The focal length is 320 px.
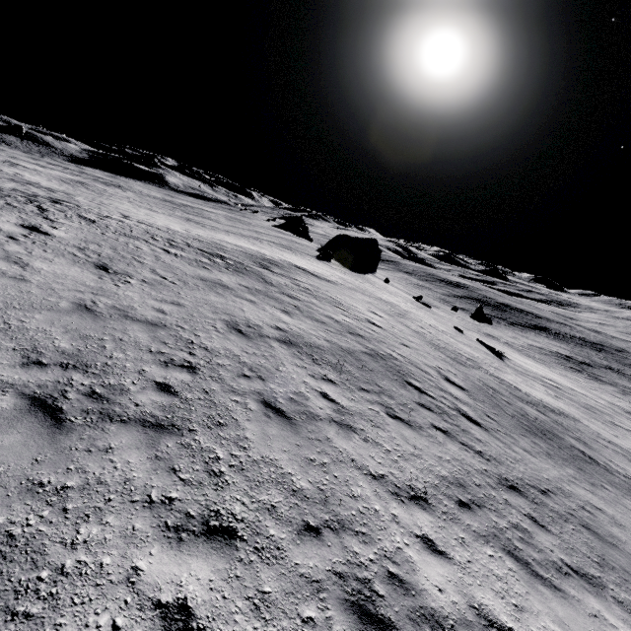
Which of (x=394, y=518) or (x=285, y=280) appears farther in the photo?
(x=285, y=280)

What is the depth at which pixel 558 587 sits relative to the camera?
6.05 m

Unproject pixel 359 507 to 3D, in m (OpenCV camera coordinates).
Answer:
(0.77, 3.38, 5.56)

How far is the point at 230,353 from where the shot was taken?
29.4 ft

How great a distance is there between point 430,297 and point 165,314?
75.0 metres

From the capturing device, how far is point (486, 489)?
798 cm

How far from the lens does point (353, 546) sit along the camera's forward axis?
190 inches

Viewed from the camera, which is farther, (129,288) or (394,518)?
(129,288)

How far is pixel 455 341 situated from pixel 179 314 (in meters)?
22.5

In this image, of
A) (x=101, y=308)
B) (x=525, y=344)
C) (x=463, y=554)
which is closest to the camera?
(x=463, y=554)

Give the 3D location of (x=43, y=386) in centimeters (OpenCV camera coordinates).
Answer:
(-479, 126, 556)

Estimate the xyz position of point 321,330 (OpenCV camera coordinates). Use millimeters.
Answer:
(283, 674, 13914)

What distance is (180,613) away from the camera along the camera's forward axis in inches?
132

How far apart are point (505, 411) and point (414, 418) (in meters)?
7.16

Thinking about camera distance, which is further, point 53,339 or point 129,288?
point 129,288

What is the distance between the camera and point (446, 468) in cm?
800

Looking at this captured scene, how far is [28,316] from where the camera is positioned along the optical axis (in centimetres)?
729

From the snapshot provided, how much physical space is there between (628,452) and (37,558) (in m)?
24.4

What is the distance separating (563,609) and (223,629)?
6056mm

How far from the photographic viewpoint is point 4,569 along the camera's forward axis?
321 centimetres

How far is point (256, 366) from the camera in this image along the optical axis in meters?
8.82

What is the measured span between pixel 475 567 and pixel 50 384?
26.8 feet

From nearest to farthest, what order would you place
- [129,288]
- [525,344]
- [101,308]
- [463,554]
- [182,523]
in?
1. [182,523]
2. [463,554]
3. [101,308]
4. [129,288]
5. [525,344]
